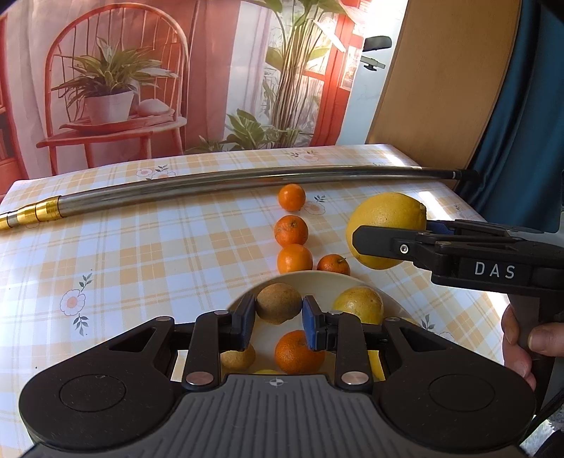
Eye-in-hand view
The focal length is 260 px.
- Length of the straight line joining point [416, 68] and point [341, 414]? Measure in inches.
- 30.4 in
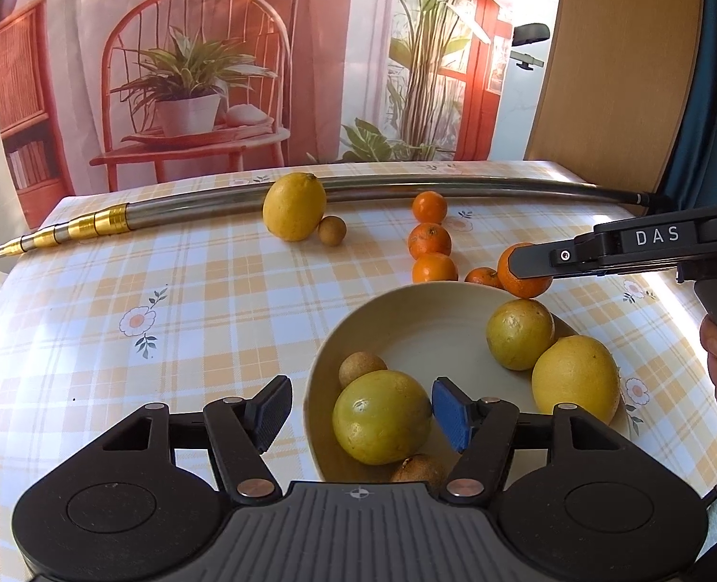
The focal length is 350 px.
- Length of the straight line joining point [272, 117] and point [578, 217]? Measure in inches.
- 24.2 in
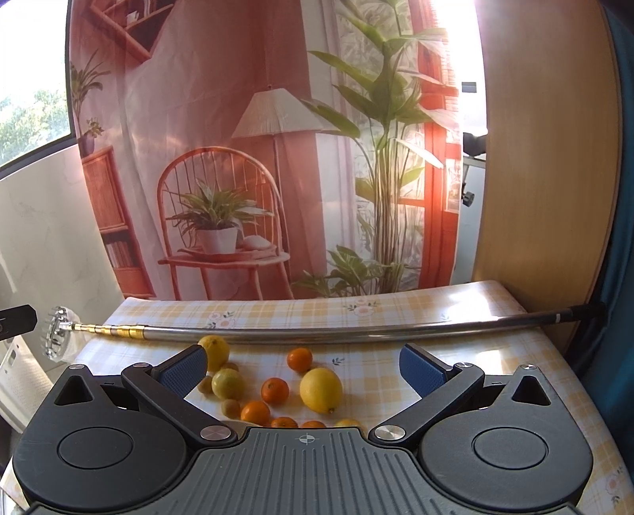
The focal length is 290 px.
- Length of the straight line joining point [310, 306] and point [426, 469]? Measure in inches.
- 21.6 in
